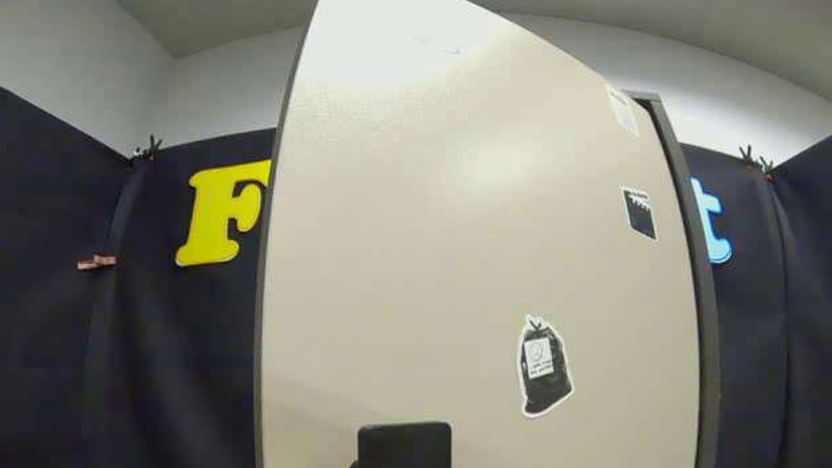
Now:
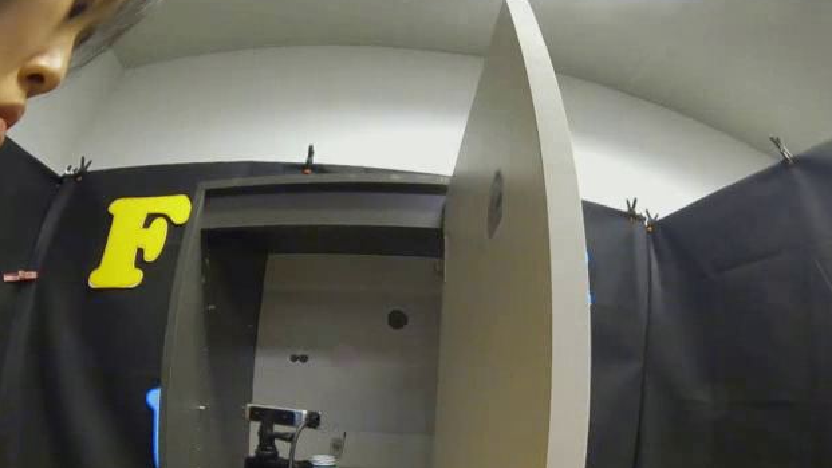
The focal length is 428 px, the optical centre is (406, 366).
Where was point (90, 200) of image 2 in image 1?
[166, 177]
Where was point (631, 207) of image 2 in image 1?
[746, 154]
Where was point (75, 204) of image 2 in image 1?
[150, 183]
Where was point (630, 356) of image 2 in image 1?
[772, 308]
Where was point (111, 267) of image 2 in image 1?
[201, 242]
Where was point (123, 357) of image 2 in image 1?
[218, 337]
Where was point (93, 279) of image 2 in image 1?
[180, 257]
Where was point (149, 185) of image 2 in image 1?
[232, 154]
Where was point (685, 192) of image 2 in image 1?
[792, 140]
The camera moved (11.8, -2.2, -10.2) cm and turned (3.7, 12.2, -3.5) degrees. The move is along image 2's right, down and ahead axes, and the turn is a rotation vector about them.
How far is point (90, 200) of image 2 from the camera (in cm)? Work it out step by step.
Same point in image 1: (166, 177)
Lens distortion: too large to triangulate
Estimated depth ≈ 89.0 cm
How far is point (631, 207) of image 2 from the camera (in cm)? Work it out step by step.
Same point in image 1: (746, 154)
Lens distortion: too large to triangulate
Estimated depth ≈ 111.2 cm
